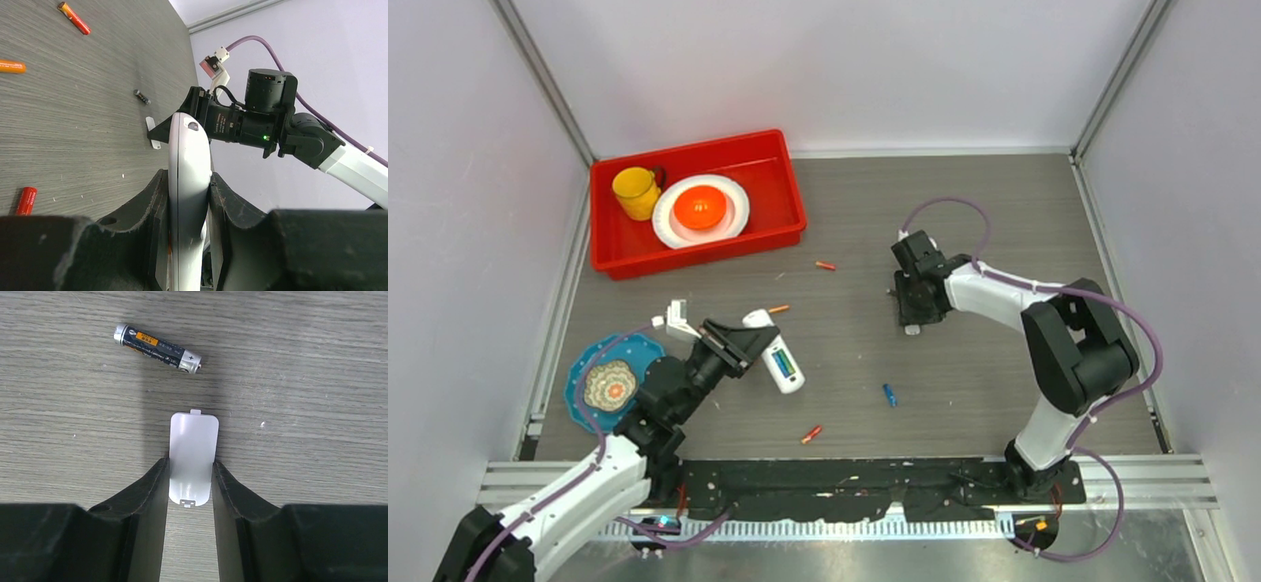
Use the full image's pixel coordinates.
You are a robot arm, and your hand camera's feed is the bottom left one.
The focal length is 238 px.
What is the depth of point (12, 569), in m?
0.029
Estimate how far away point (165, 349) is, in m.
0.112
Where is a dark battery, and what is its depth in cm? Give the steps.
Position in the image: (158, 349)
Edge pixels: (115, 331), (201, 366)
Span in pixels = √((201 − 115)² + (366 − 331)²) = 93 px
True span ≈ 4.3 cm
Depth = focal length × true span ÷ span in pixels = 238 × 4.3 ÷ 93 = 11.0 cm
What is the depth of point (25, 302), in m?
0.112
